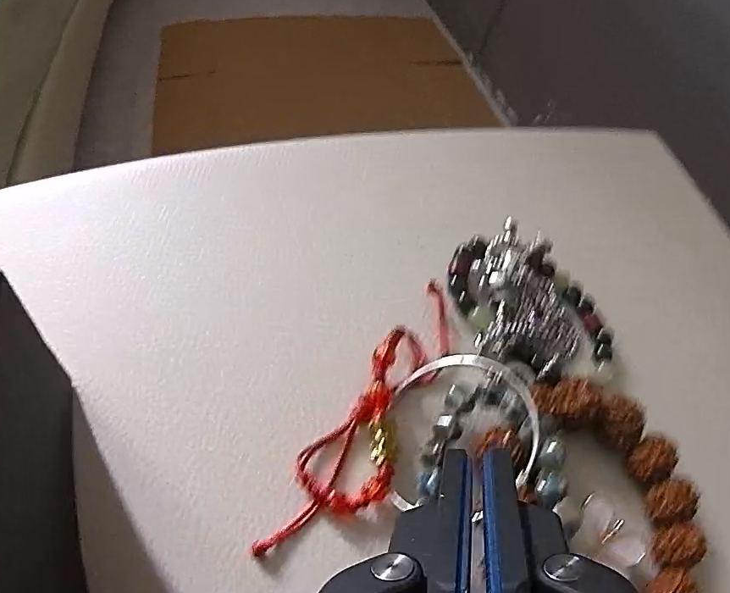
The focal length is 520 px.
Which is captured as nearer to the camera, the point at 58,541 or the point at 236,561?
the point at 58,541

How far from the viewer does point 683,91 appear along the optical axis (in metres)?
0.58

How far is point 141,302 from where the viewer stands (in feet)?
0.56

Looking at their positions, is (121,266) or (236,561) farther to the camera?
(121,266)

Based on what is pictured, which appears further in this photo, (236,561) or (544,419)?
(544,419)

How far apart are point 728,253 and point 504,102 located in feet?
2.86

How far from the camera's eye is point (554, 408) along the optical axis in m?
0.15

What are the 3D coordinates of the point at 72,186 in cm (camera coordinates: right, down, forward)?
(-12.5, -4.6, 19.2)

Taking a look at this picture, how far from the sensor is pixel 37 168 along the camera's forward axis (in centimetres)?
46.5

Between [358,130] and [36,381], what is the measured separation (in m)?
0.85

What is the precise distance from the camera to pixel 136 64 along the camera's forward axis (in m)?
0.94

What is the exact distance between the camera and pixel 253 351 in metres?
0.17

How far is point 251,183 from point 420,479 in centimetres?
13.1

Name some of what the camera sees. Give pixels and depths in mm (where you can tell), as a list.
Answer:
- white table (216, 283): 178 mm
- grey-green bead bracelet (451, 427)
- red cord bracelet (368, 461)
- thin silver bangle (461, 368)
- black box (21, 461)
- brown seed-bead bracelet (656, 461)

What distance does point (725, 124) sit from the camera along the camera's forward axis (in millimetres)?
527

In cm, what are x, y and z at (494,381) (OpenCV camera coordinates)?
(4.2, 2.8, 16.4)

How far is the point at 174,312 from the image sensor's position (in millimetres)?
169

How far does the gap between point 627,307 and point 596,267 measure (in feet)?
0.07
